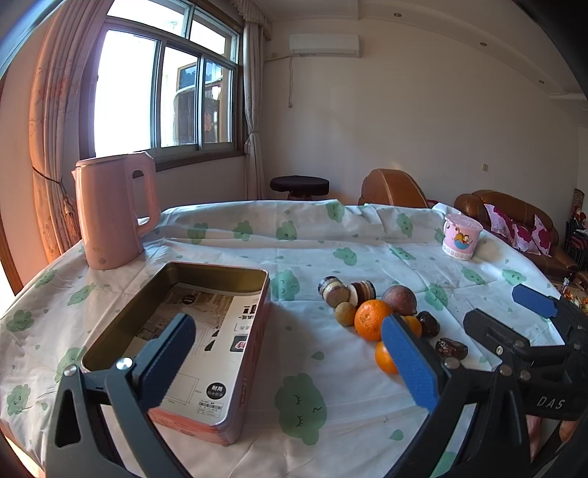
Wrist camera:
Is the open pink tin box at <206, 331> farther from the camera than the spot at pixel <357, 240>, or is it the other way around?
spot at pixel <357, 240>
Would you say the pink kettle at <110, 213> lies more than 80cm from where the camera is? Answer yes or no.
No
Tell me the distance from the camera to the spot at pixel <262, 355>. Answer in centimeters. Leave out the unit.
21.2
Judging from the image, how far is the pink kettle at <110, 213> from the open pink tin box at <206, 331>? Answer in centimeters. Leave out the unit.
30.0
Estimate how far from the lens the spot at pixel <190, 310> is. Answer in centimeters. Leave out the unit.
26.5
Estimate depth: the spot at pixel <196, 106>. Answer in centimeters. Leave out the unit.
148.4
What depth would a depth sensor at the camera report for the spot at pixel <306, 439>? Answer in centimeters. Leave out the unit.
13.0
